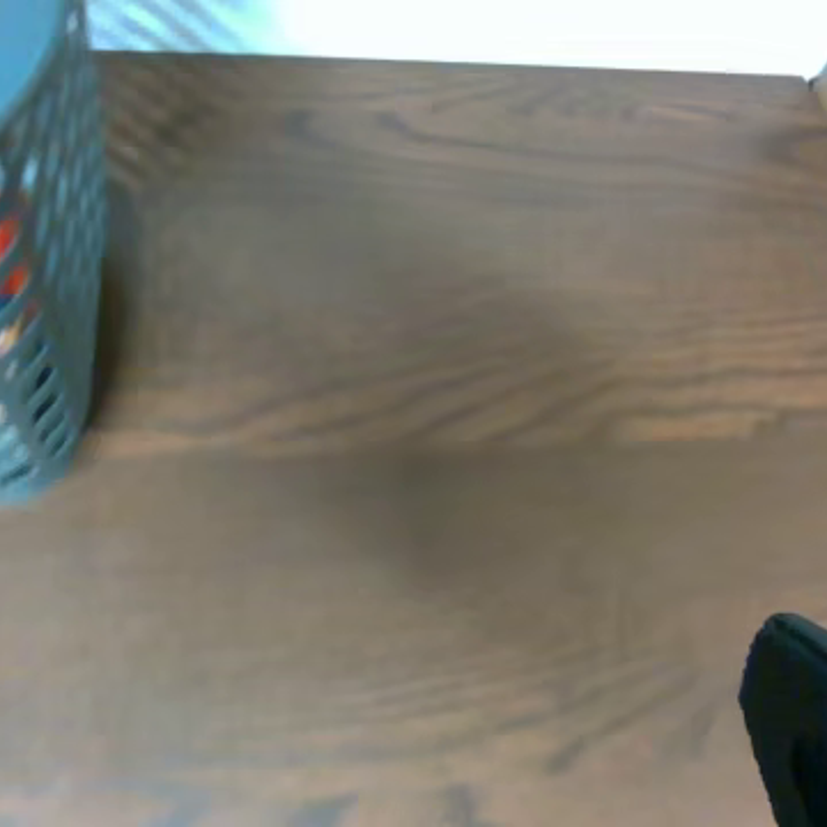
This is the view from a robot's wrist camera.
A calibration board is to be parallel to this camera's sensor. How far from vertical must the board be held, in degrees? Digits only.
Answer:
60
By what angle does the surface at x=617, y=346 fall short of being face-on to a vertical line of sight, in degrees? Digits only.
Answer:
0
